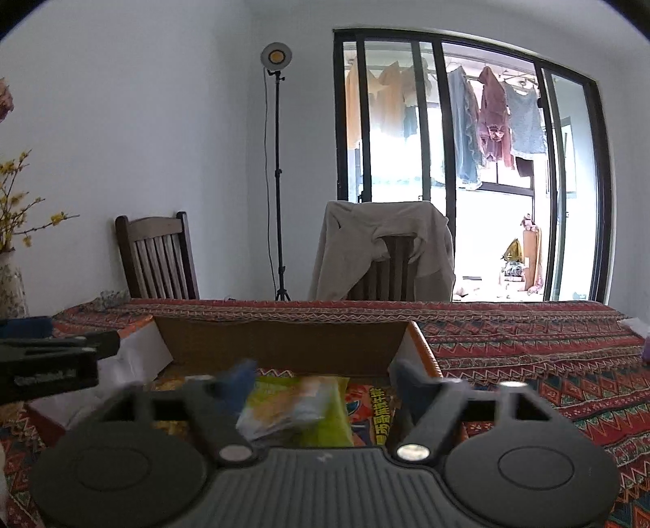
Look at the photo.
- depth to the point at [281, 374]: 344 mm
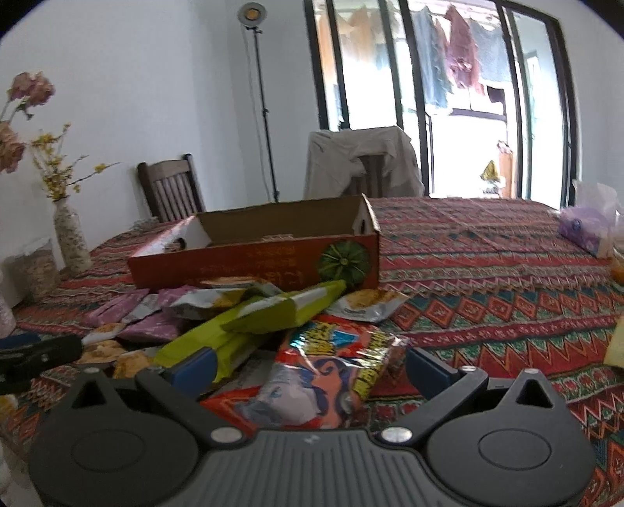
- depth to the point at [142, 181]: 910 mm
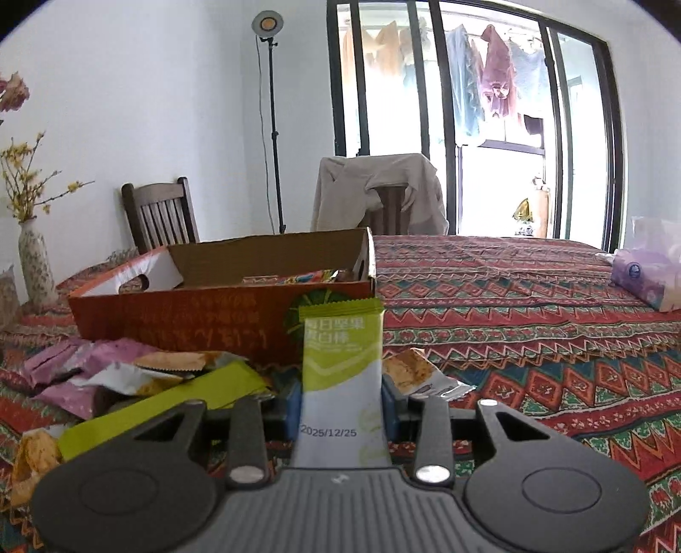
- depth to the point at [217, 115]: 1416 mm
